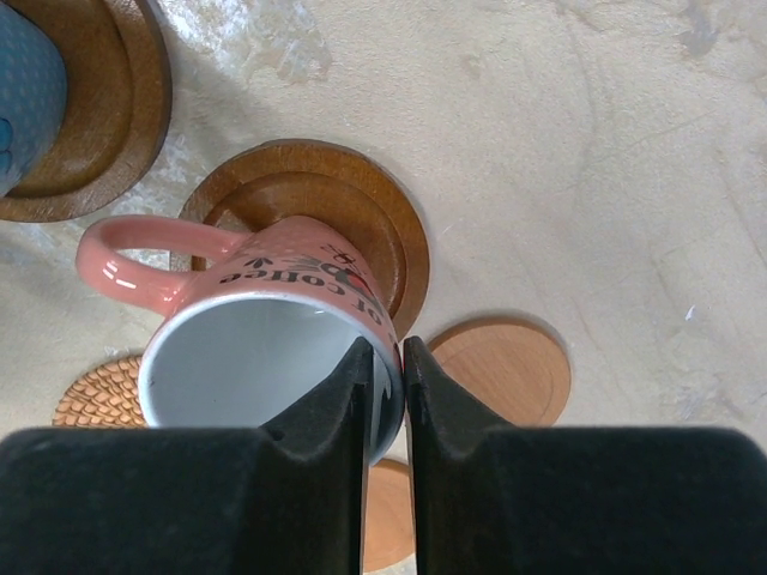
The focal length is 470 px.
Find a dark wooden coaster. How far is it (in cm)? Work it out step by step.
Position in the image: (326, 182)
Opposite edges: (226, 161), (428, 271)
Size in the image = √((428 − 226)² + (271 − 161)²) = 230 px
Actual size ≈ 9.4 cm
Distance = focal length × actual size ÷ size in the image = 470 × 9.4 ÷ 230 = 19.2 cm
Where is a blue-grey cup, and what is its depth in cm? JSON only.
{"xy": [32, 74], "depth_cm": 13.2}
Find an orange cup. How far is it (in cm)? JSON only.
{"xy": [259, 326], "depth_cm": 17.5}
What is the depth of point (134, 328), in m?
0.214
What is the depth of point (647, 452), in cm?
3.3
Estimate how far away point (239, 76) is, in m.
0.176
